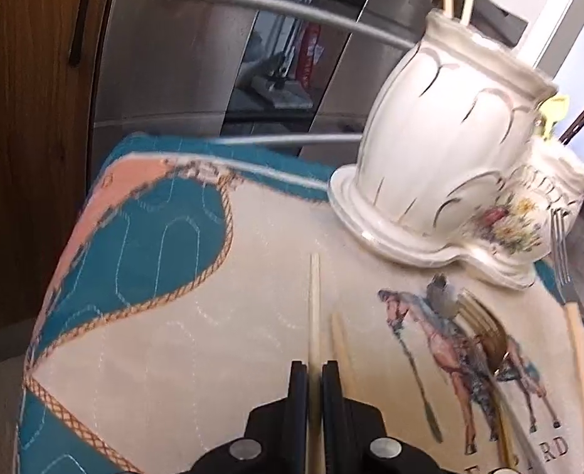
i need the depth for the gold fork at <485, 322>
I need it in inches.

9.2

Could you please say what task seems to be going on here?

The gripper seems to be picking up or placing a thin, light-coloured stick on a patterned surface.

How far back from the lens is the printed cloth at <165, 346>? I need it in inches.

5.9

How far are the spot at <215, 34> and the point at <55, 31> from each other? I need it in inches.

8.2

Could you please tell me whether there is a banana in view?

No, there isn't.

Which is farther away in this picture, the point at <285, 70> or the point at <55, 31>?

point at <285, 70>

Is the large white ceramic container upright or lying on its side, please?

Upright

